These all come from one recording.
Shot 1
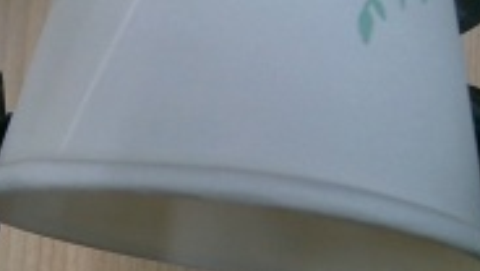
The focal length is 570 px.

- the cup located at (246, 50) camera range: 5.3 centimetres
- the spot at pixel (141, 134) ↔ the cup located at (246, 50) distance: 1.2 centimetres
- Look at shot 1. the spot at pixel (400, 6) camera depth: 5.9 centimetres
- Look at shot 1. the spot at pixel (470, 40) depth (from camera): 22.7 centimetres
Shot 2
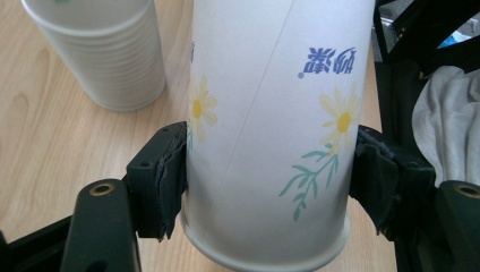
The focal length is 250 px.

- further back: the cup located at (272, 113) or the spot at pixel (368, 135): The spot at pixel (368, 135)
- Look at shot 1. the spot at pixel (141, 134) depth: 5.1 centimetres
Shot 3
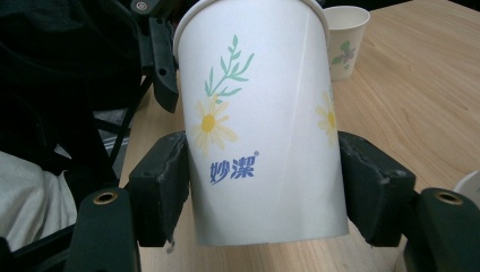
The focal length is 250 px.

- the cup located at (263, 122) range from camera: 7.2 centimetres
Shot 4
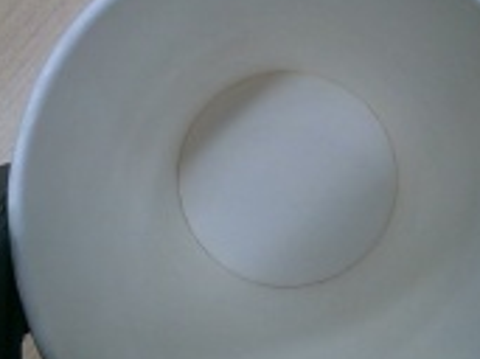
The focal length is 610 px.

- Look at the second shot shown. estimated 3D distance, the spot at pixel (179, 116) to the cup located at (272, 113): 17.8 centimetres
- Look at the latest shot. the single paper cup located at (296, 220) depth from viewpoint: 15.1 centimetres
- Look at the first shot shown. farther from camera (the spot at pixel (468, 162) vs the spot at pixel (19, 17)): The spot at pixel (19, 17)
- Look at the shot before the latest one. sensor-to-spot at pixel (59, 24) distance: 24.9 centimetres
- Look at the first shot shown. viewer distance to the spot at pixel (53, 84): 5.8 centimetres
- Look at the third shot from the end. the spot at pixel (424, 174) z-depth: 6.2 centimetres
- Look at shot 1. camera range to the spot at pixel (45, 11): 18.4 centimetres
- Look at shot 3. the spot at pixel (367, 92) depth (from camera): 32.5 centimetres
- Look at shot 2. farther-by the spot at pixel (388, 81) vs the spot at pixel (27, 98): 10.5 centimetres
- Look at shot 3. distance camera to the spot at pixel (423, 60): 35.2 centimetres
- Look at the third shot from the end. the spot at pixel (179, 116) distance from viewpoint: 23.0 centimetres
